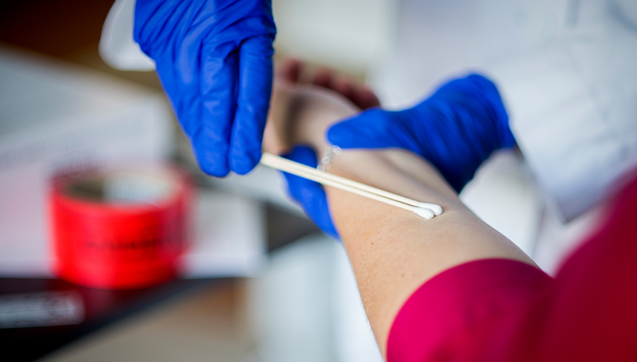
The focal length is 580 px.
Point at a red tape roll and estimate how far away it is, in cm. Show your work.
Location: (119, 226)
Endpoints: (52, 241), (189, 208)
Apparent span = √((189 − 52)² + (241 − 208)²) = 141 px
Actual span ≈ 11.0 cm
Depth = focal length × actual span / apparent span = 580 × 11.0 / 141 = 45.2 cm
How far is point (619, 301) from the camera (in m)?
0.164
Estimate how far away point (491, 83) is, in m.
0.367
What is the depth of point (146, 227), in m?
0.443
